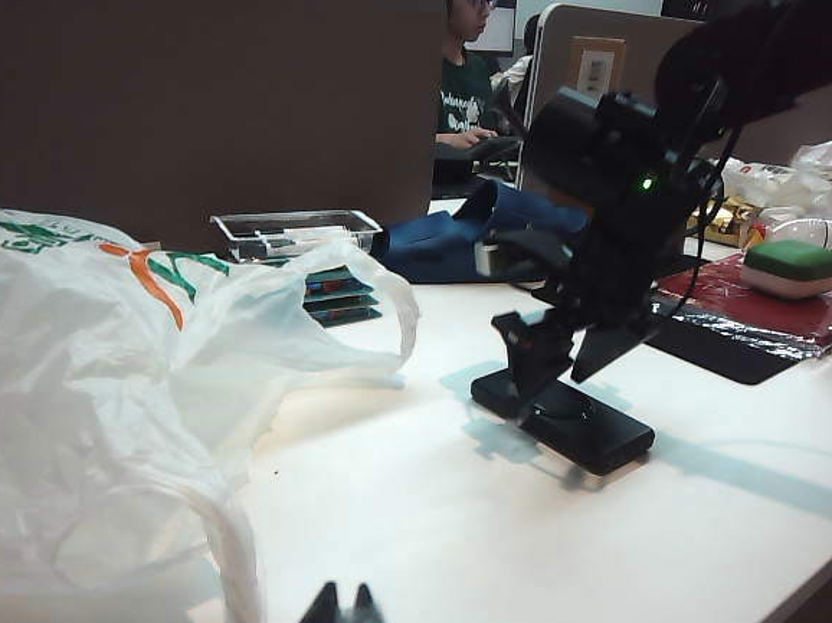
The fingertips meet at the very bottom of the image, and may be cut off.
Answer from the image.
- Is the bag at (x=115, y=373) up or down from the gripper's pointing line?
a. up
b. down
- b
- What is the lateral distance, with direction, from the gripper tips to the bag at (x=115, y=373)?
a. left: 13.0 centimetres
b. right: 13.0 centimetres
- a
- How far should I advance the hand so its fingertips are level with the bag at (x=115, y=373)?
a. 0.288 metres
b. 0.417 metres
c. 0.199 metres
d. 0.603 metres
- c
